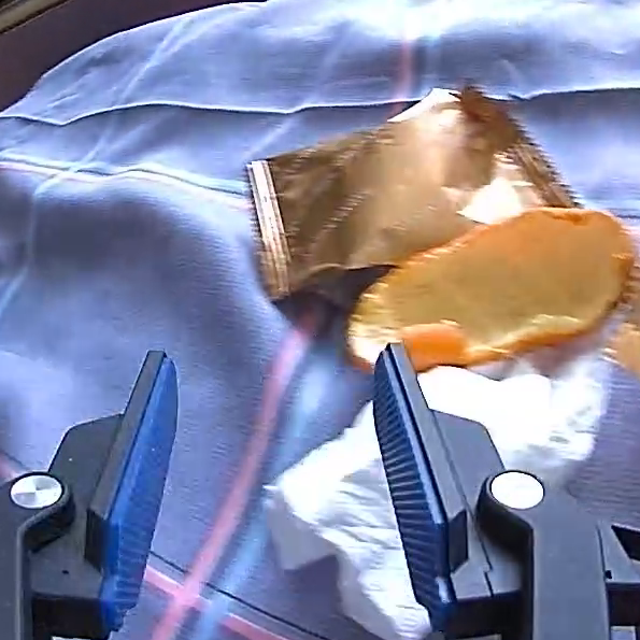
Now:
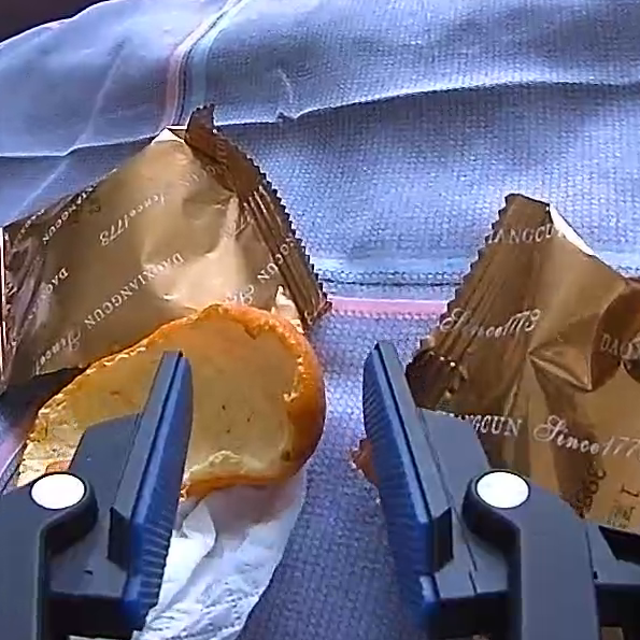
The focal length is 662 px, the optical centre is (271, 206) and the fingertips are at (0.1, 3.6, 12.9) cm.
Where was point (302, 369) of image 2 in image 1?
[627, 239]
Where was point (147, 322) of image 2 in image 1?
[453, 228]
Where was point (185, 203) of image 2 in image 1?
[464, 148]
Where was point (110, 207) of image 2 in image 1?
[406, 143]
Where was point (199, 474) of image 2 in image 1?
[518, 337]
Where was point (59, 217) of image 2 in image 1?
[349, 150]
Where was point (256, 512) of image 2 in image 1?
[582, 350]
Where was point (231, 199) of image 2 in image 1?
[494, 149]
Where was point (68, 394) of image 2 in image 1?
[387, 283]
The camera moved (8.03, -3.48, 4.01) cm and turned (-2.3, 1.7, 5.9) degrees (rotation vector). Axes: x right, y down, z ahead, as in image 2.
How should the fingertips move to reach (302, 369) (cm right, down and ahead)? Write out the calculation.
In image 1: (627, 239)
Lens distortion: too large to triangulate
Depth ≈ 11.3 cm
Right of the camera = (x - centre x) * depth / focal length = (302 - 271) * 11.3 / 662 = 0.5 cm
Down from the camera = (y - centre y) * depth / focal length = (369 - 206) * 11.3 / 662 = 2.8 cm
From the fingertips = (right, down, depth) - fingertips = (0.5, 2.8, 11.3) - (0.1, 3.6, 12.9) = (0.4, -0.8, -1.6) cm
If I closed now, would that point be between the fingertips? maybe
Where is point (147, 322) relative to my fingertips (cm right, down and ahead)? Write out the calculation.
In image 1: (453, 228)
Lens distortion: small
Without the rotation = (453, 228) rotated by (2.3, -1.7, -5.9) degrees = (432, 184)
Parallax in x = 432 - 147 = 285 px
Pixels from centre = 432 - 271 = 161 px
Depth = (focal length * move right - pixels from centre * move ahead) / parallax = (662 * 8.03 - 161 * 4.01) / 285 = (5315.86 - 645.61) / 285 = 4670.25 / 285 = 16.4 cm
Right of the camera = (x - centre x) * depth / focal length = (147 - 271) * 16.4 / 662 = -3.1 cm
Down from the camera = (y - centre y) * depth / focal length = (322 - 206) * 16.4 / 662 = 2.9 cm
From the fingertips = (right, down, depth) - fingertips = (-3.1, 2.9, 16.4) - (0.1, 3.6, 12.9) = (-3.2, -0.7, 3.5) cm
If I closed now, would that point be between the fingertips? no
